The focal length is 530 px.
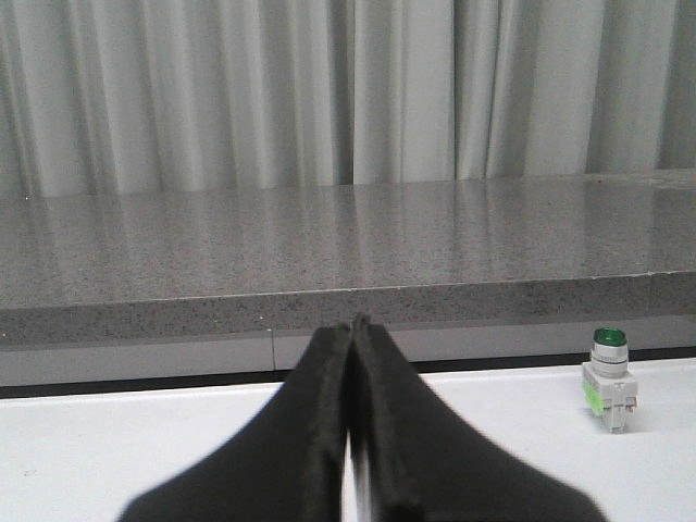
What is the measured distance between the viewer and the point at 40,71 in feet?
3.428

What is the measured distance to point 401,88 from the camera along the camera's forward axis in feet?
3.602

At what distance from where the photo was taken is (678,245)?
0.602 m

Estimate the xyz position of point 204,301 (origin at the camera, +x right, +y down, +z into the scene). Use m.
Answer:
(-0.139, 0.063, 0.517)

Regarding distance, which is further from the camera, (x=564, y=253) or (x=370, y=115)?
(x=370, y=115)

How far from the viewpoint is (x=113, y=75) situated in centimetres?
105.3

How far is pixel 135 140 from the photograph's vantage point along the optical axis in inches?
43.61

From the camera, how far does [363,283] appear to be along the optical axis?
536 millimetres

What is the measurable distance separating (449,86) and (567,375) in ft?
2.332

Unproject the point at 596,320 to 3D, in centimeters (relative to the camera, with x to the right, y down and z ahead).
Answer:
(24.7, 8.3, 53.7)

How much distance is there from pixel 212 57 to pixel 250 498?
44.36 inches

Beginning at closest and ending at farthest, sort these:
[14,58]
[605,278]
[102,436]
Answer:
[102,436], [605,278], [14,58]

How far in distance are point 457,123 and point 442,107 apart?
5.8 centimetres

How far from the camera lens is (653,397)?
48.1cm

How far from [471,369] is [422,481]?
0.518 metres

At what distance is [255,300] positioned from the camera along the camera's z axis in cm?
51.8

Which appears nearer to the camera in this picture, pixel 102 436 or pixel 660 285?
pixel 102 436

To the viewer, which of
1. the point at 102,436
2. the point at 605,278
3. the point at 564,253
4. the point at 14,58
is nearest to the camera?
the point at 102,436

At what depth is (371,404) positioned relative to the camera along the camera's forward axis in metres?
0.087

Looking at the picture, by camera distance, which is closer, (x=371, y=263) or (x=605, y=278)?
(x=605, y=278)

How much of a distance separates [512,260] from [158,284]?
0.379 meters

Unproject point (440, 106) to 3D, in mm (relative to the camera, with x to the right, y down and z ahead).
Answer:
(188, -267, 1092)

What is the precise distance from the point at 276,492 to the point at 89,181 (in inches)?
47.89
